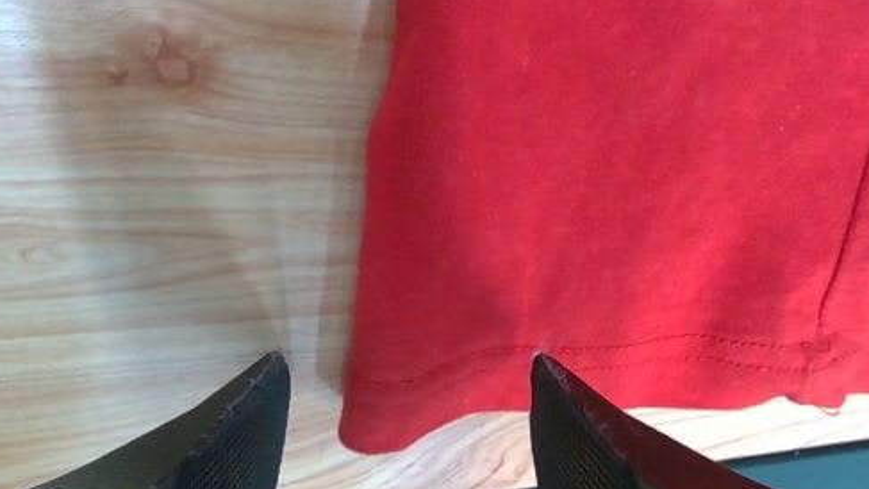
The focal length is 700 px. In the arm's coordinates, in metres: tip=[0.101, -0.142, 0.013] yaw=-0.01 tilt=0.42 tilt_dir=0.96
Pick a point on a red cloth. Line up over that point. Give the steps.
Red cloth: at (671, 141)
Going straight down, the gripper lands at: (406, 377)
Error right in the image ≈ 0.056 m
Error up in the image ≈ 0.048 m
Image right, in the arm's axes = (cos(yaw), sin(yaw)) = (cos(-0.01), sin(-0.01)) = (1.000, -0.010)
Image up, in the arm's axes = (-sin(yaw), cos(yaw)) = (0.010, 1.000)
Move = error right · image right + error up · image up = 0.056 · (1.000, -0.010) + 0.048 · (0.010, 1.000) = (0.056, 0.047) m
Goal = tip + move = (0.101, -0.142) + (0.056, 0.047) = (0.157, -0.095) m
Length of the move = √(0.056² + 0.047²) = 0.073 m
Lined up before the move (within 0.02 m)? 0.073 ≥ 0.02, so no
